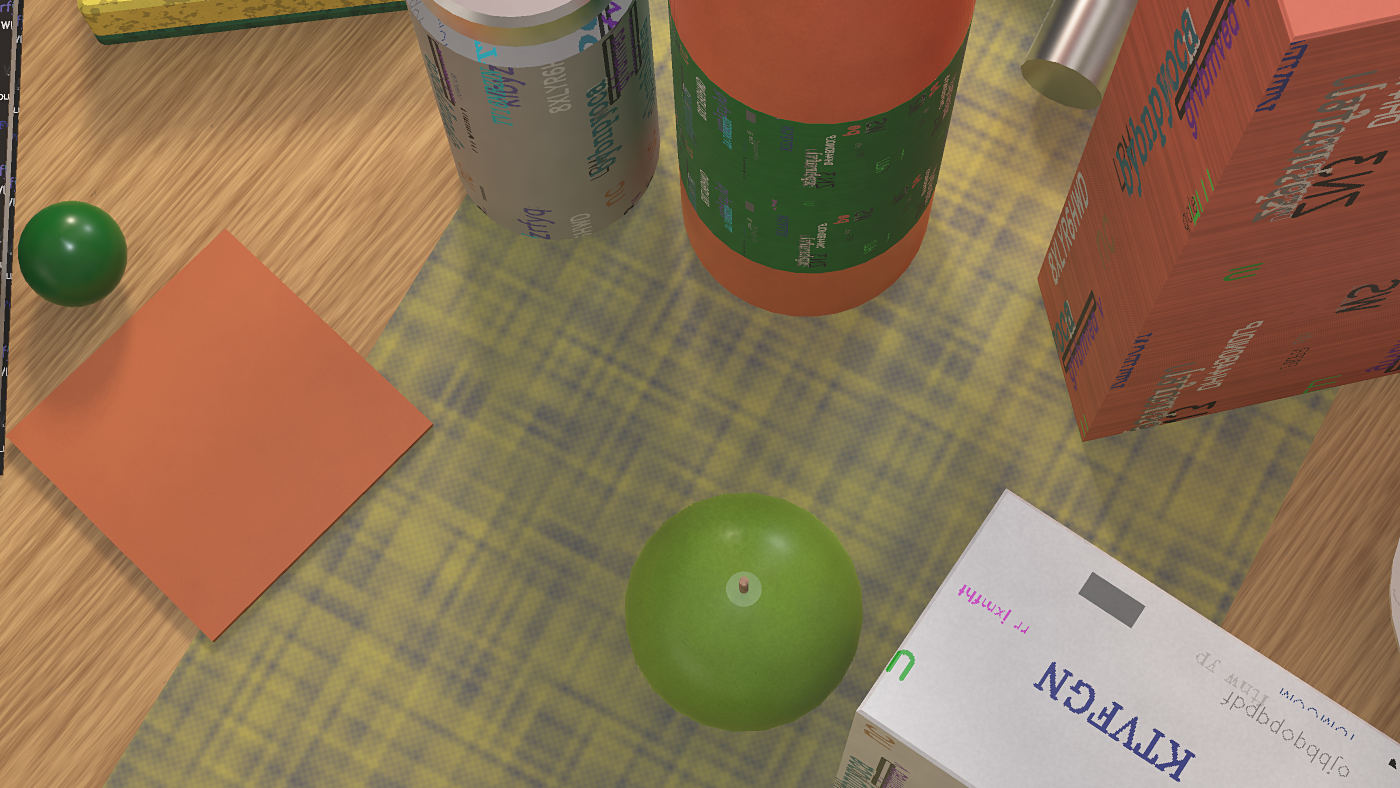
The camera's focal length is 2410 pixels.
**Question:** Which of the surface at (664, 21) or the surface at (965, 696) is the shorter distance from the camera?
**Answer:** the surface at (965, 696)

**Question:** Depth of the surface at (515, 711) from the viewer? No need to be exact.
**Answer:** 27 in

**Question:** For this image, determine the depth of the tile at pixel (219, 433). No need to be exact.
**Answer:** 28 in

**Question:** How far would I have to move to get from the tile at pixel (219, 433) to the ball at pixel (72, 253) in a straight line? No need to be exact.
**Answer:** 3 in

**Question:** Camera-to-ball at pixel (72, 253) range? No need to be exact.
**Answer:** 28 in

**Question:** What is the depth value of the surface at (254, 601)? No need to be exact.
**Answer:** 28 in

**Question:** Quick sanity check: the surface at (824, 693) more than 50 in out from the camera? Write 1 for yes and 0 for no.
**Answer:** 0

**Question:** distance from camera to the surface at (1209, 327)? No need to be exact.
**Answer:** 24 in

